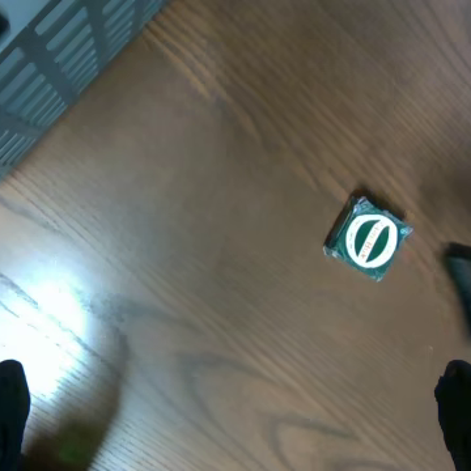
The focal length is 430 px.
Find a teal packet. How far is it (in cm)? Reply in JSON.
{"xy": [366, 236], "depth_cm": 41.2}
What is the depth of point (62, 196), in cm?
38.3
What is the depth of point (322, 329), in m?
0.45
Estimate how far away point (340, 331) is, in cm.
45.0
